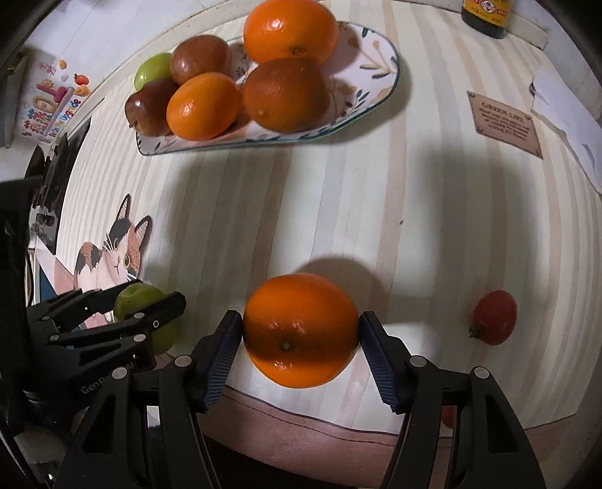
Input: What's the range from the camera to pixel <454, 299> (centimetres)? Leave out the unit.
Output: 12.0
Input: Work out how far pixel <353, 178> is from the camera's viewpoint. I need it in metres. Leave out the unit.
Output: 0.145
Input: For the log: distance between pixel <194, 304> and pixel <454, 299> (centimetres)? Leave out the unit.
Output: 19.1
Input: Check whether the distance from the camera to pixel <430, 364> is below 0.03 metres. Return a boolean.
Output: False
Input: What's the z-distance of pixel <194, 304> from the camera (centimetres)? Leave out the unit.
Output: 17.6
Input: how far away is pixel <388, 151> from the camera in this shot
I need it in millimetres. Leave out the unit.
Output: 139
